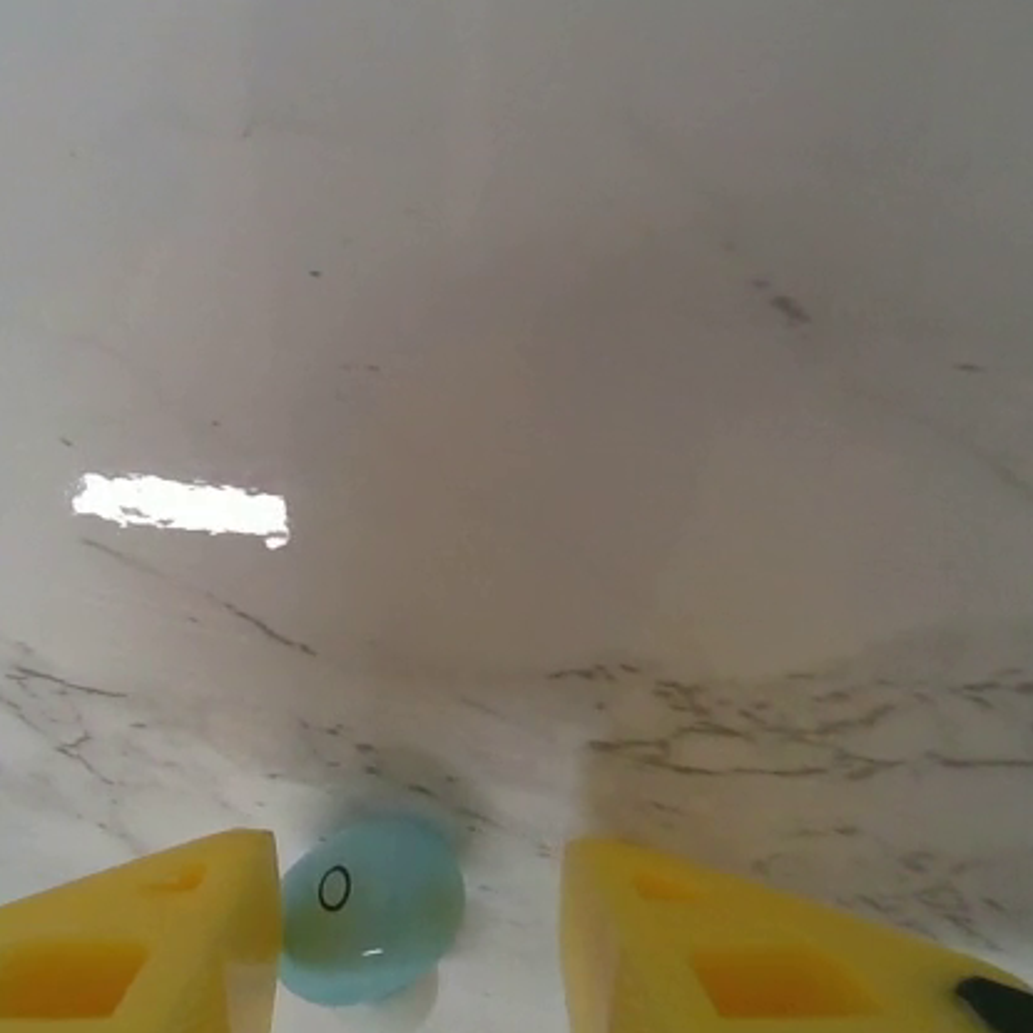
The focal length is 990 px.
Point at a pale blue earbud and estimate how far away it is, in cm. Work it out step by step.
Position in the image: (367, 907)
Edge pixels: (372, 810), (372, 1001)
Apparent span = 1001 - 810 = 191 px
Real span ~ 1.8 cm
Distance from the camera = focal length * real span / apparent span = 990 * 1.8 / 191 = 9.3 cm
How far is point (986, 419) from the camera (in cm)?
6.9
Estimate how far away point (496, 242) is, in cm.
7.3
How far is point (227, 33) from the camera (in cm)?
7.1
